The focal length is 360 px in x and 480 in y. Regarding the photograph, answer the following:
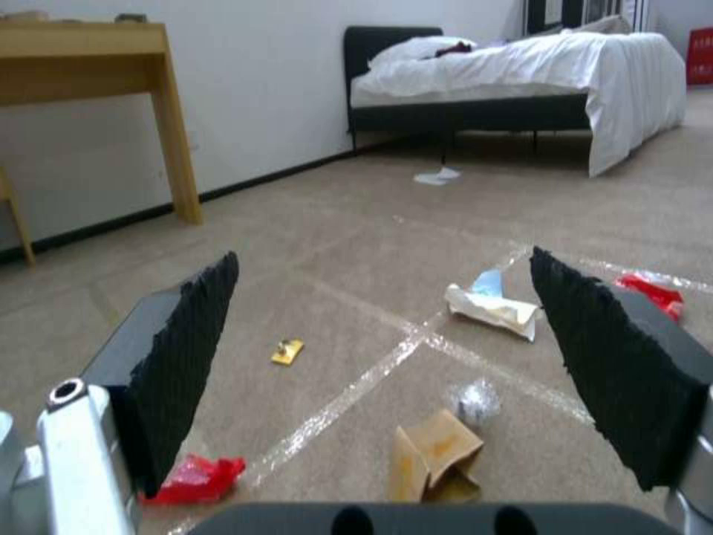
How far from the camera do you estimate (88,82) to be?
1.895 m

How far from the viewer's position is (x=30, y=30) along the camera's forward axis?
4.970ft

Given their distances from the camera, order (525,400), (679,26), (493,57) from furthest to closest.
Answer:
(679,26)
(493,57)
(525,400)

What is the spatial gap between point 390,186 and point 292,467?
1.744 metres

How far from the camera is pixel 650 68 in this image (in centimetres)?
224.4

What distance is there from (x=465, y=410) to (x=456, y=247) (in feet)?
2.545

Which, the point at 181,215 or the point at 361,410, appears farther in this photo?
the point at 181,215

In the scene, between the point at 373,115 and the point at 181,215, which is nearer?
the point at 181,215

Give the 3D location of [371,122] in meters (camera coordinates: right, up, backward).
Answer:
(0.116, 0.906, -3.057)

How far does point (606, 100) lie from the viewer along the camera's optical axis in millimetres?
1785

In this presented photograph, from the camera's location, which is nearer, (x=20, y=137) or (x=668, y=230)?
(x=668, y=230)

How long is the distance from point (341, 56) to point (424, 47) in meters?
0.705

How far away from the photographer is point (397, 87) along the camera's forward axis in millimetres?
2766

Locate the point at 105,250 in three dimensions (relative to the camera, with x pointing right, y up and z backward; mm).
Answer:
(-1294, 60, -1835)

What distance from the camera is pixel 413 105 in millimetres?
2693

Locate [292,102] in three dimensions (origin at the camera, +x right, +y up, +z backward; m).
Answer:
(-0.510, 0.959, -2.831)

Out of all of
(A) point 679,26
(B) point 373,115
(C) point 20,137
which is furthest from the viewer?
(A) point 679,26

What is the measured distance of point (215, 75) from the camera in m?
2.415

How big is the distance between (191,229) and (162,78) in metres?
0.609

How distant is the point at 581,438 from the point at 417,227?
103.1cm

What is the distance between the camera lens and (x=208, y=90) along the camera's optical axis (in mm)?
2397

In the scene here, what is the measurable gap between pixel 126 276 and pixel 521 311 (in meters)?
1.493

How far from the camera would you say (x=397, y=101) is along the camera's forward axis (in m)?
2.783
